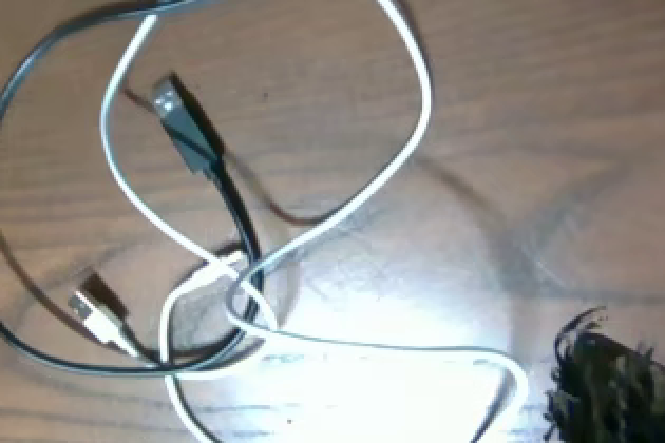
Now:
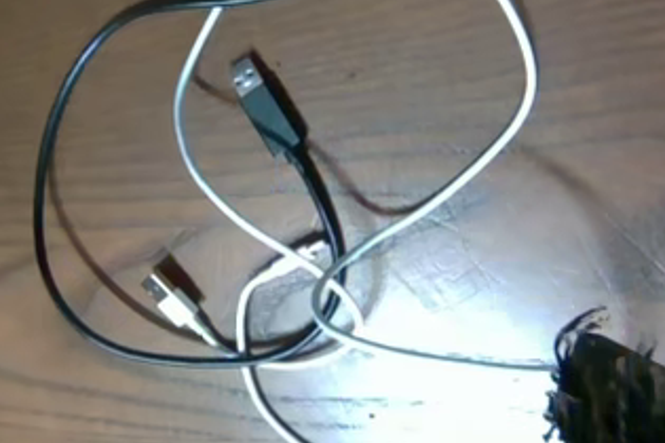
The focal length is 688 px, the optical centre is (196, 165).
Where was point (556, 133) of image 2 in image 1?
[447, 147]
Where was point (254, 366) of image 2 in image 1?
[177, 376]
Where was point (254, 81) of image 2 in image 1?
[174, 103]
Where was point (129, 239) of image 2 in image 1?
[58, 257]
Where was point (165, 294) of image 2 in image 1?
[90, 311]
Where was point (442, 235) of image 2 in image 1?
[349, 243]
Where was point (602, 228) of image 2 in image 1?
[489, 233]
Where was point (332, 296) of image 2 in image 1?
[251, 304]
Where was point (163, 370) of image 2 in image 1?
[92, 383]
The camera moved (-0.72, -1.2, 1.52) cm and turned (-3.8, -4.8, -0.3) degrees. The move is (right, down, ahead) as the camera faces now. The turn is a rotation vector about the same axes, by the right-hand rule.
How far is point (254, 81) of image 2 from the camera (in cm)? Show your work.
In image 1: (174, 103)
Lens distortion: small
Without the rotation = (174, 103) rotated by (3.8, 4.8, 0.3) degrees = (232, 57)
Disparity in y = 57 - 81 = -24 px
Pixels from centre = 57 - 165 = -108 px
Depth = (focal length × move down - pixels from centre × move ahead) / disparity = (688 × (-1.2) - (-108) × 1.52) / (-24) = (-825.6 - (-164.16)) / (-24) = -661.44 / (-24) = 27.6 cm
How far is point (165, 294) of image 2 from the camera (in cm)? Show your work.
In image 1: (90, 311)
Lens distortion: small
Without the rotation = (90, 311) rotated by (3.8, 4.8, 0.3) degrees = (149, 262)
Disparity in y = 262 - 294 = -32 px
Pixels from centre = 262 - 165 = 97 px
Depth = (focal length × move down - pixels from centre × move ahead) / disparity = (688 × (-1.2) - 97 × 1.52) / (-32) = (-825.6 - 147.44) / (-32) = -973.04 / (-32) = 30.4 cm
